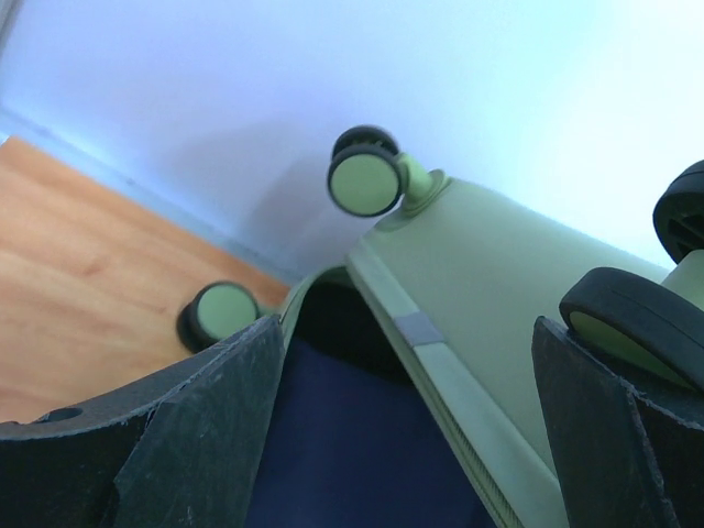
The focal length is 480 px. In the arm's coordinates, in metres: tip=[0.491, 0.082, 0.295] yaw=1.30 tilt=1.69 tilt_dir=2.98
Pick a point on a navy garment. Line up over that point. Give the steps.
Navy garment: at (359, 464)
Where the gripper would land: below the image
Offset right in the image ≈ 0.122 m
Offset up in the image ≈ 0.055 m
Image right, in the arm's axes = (cos(yaw), sin(yaw)) = (cos(1.30), sin(1.30)) = (0.267, 0.964)
Image up, in the arm's axes = (-sin(yaw), cos(yaw)) = (-0.964, 0.267)
Move = offset right × image right + offset up × image up = 0.122 × (0.267, 0.964) + 0.055 × (-0.964, 0.267) = (-0.020, 0.132) m
Target = tip + move = (0.491, 0.082) + (-0.020, 0.132) = (0.471, 0.214) m
Length of the move = √((-0.020)² + 0.132²) = 0.134 m
Lined up to begin with (within 0.02 m)? 0.134 ≥ 0.02, so no
